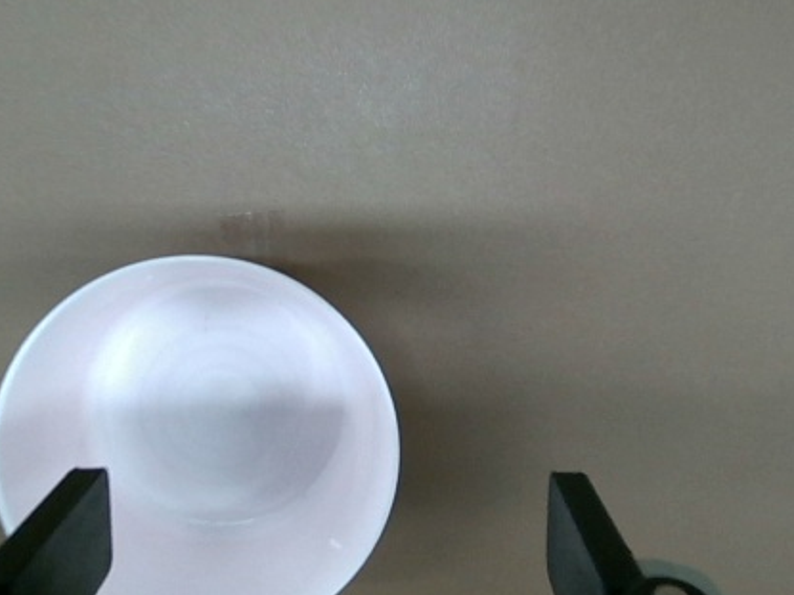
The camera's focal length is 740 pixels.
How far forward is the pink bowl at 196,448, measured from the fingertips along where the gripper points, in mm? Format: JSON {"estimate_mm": 93}
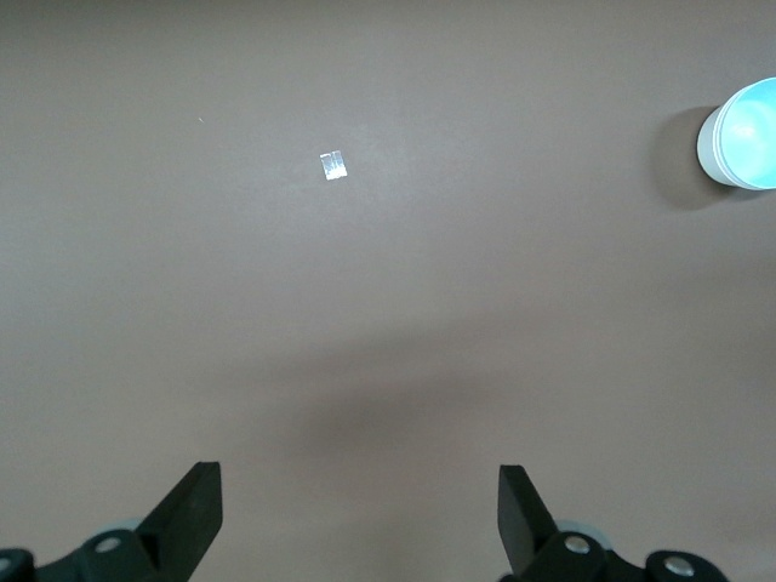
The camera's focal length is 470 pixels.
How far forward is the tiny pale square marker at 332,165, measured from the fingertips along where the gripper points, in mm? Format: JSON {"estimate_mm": 407}
